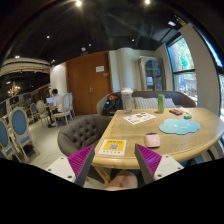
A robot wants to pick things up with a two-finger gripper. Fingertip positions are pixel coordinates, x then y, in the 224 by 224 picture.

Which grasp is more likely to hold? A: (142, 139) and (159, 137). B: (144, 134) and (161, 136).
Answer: A

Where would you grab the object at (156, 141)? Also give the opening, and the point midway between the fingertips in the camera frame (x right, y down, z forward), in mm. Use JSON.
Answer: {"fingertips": [[142, 141], [160, 140]], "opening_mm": 84, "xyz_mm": [169, 124, 330]}

